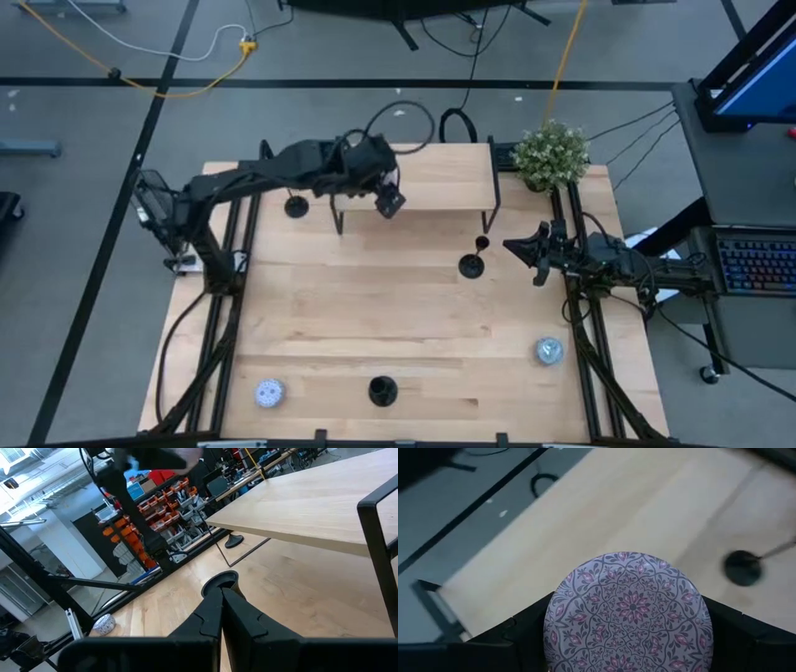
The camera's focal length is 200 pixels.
pixel (388,522) distance from the point at (220,592) (inches): 5.8
pixel (156,620) distance from pixel (342,581) (inches): 16.5
pixel (191,516) distance from pixel (97,631) (inches): 74.6
pixel (285,568) distance from pixel (179,566) (inches): 17.5
